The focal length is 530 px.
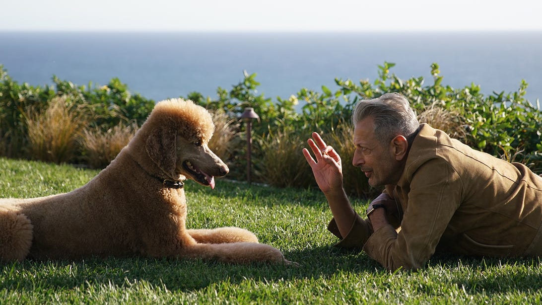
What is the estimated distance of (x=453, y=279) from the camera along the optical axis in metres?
3.54

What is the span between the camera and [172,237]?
159 inches

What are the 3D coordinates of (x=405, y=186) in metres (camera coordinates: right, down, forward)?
(0.94, 0.24, 3.71)

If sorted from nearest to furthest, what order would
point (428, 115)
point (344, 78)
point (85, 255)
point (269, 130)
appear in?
point (85, 255) → point (428, 115) → point (269, 130) → point (344, 78)

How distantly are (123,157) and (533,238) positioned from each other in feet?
9.87

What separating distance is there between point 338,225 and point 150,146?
5.24 feet

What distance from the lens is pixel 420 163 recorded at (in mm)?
3391

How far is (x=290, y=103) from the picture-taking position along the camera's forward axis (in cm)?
939

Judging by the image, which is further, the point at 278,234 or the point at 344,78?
the point at 344,78

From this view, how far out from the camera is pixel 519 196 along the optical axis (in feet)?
11.9

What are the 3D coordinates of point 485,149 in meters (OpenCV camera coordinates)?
(2.73, -0.04, 6.80)

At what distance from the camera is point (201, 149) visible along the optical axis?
4023 mm

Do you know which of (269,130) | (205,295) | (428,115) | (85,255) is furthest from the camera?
(269,130)

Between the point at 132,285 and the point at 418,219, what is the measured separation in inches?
73.8

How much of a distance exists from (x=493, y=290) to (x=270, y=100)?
6408mm

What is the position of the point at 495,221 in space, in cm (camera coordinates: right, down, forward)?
(153, 47, 365)

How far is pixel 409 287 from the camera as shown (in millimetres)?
3350

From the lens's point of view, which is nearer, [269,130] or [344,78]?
[269,130]

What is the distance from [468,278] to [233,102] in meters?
6.68

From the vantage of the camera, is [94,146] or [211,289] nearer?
[211,289]

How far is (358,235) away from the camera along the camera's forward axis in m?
4.30

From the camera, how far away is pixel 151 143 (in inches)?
152

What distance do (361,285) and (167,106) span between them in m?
1.89
